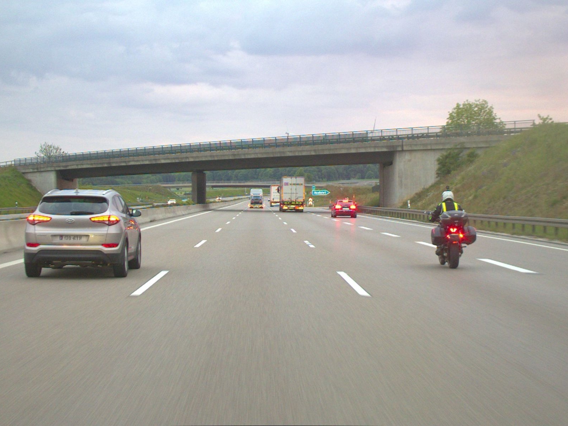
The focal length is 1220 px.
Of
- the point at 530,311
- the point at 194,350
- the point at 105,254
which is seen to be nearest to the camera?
the point at 194,350

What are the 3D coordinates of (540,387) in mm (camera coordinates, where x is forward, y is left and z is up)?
(10222, -2145, -1453)

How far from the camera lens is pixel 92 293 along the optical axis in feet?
65.2

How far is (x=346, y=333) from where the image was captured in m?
14.1

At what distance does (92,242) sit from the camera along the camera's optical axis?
1970cm

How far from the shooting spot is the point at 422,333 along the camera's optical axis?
557 inches

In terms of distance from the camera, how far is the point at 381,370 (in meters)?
11.2

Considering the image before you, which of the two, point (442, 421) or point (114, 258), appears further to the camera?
point (114, 258)

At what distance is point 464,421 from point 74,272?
11946 millimetres

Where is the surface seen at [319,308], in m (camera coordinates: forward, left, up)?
(17.43, -0.51, -1.36)

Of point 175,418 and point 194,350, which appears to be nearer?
point 175,418

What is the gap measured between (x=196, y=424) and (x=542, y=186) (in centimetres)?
6820

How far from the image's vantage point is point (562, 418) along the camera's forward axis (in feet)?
28.6

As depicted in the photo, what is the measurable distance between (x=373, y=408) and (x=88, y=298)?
10570 millimetres

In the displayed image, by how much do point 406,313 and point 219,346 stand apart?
14.2 feet

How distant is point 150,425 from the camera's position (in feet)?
27.5

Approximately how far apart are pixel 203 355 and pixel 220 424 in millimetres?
3734

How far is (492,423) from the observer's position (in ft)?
27.7

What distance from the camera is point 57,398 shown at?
9534mm

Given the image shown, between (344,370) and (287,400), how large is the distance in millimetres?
1749

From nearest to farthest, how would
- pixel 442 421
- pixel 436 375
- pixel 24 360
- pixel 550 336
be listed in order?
pixel 442 421 < pixel 436 375 < pixel 24 360 < pixel 550 336

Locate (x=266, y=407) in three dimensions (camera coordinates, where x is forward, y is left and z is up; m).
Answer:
(9.22, 0.14, -1.46)

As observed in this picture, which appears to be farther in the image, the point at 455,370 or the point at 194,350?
the point at 194,350
